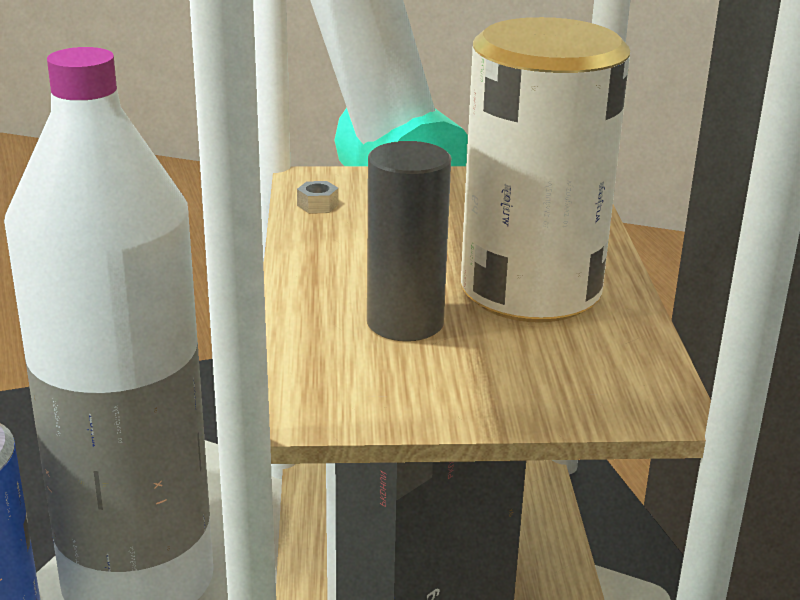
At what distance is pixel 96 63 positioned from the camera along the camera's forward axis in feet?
1.794

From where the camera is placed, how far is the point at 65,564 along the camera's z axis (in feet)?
2.170

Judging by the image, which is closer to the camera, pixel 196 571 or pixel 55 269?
pixel 55 269

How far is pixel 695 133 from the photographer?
274.0 cm

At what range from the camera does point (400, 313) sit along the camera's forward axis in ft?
1.690

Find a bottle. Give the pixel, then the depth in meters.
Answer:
(111, 346), 0.581 meters

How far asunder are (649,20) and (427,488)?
2.296 meters

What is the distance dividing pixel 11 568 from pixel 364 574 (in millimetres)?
197

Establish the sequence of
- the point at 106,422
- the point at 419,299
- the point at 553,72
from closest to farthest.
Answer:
the point at 553,72, the point at 419,299, the point at 106,422

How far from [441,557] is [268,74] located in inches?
10.81

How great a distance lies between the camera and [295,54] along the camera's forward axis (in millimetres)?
2948

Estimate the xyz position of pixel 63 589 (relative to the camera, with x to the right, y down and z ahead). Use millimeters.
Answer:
(-190, 163, 679)

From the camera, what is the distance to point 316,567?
701mm

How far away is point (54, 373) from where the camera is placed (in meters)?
0.592

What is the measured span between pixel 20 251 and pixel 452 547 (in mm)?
247

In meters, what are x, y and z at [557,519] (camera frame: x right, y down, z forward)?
(0.097, 0.136, 0.743)

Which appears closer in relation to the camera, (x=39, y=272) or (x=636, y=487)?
(x=39, y=272)

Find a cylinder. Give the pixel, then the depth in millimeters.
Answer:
(407, 239), 498 millimeters

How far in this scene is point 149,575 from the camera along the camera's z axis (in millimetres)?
653
